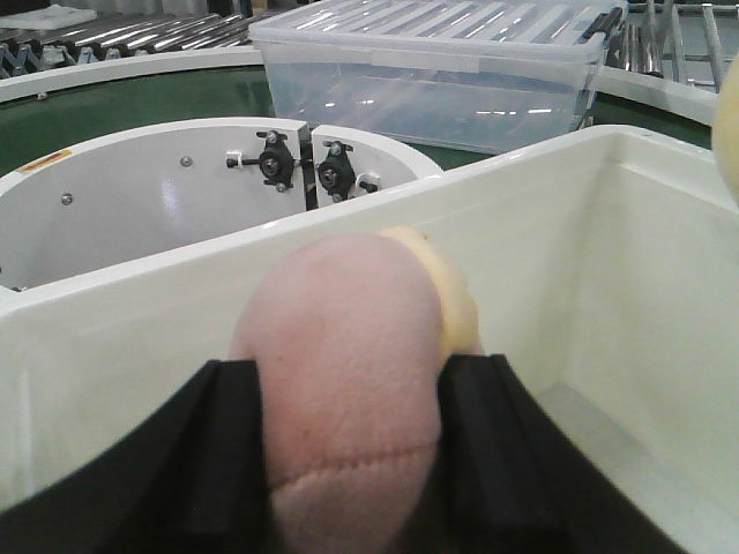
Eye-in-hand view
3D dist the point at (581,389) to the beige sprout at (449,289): 386 millimeters
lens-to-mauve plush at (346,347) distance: 99 millimeters
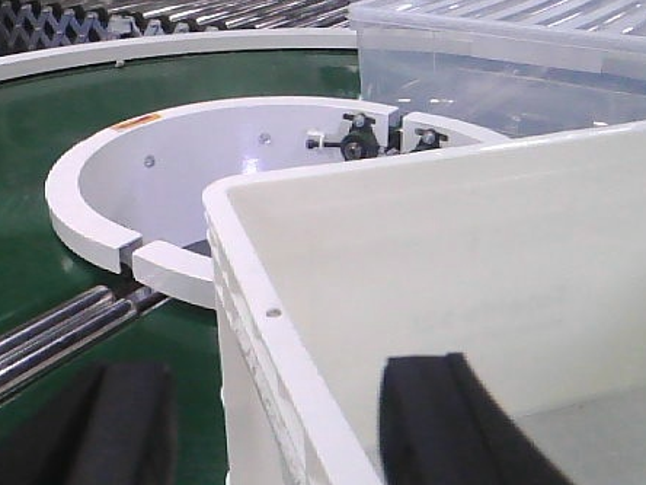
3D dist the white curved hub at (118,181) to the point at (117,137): 65 millimeters
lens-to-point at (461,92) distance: 1156 millimeters
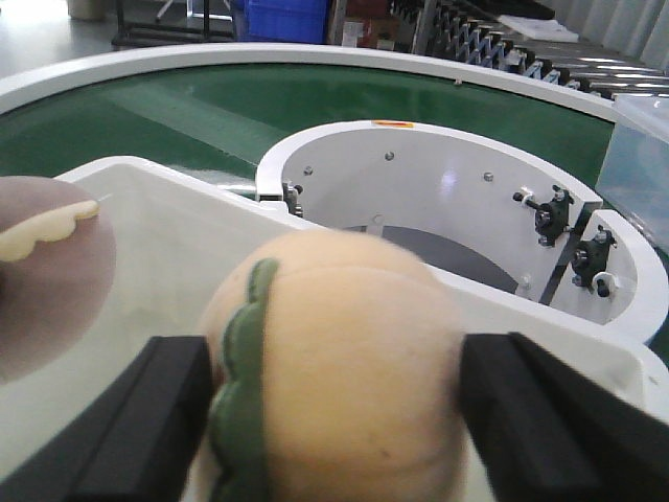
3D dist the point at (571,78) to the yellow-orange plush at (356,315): 2118 millimeters
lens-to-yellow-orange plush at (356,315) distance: 104 millimeters
